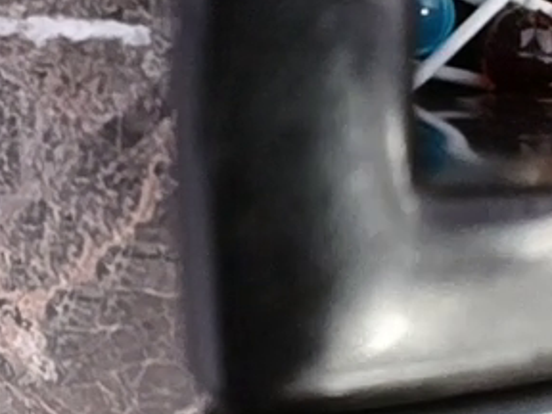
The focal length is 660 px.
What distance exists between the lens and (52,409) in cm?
17.2

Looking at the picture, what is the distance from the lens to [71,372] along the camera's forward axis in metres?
0.168

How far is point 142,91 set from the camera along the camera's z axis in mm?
145

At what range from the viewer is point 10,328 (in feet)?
0.543

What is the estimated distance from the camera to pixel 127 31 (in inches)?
5.56

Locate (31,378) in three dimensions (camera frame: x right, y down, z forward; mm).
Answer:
(-67, 48, 169)

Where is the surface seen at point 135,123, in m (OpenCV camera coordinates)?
(-0.032, -0.019, 0.147)

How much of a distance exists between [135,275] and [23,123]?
0.149 ft

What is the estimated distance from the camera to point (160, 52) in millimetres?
142

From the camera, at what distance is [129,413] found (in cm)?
16.9

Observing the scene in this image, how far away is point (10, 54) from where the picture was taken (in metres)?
0.145

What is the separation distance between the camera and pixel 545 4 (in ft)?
0.365

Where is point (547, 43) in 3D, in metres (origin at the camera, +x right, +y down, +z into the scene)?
(0.050, -0.029, 0.110)
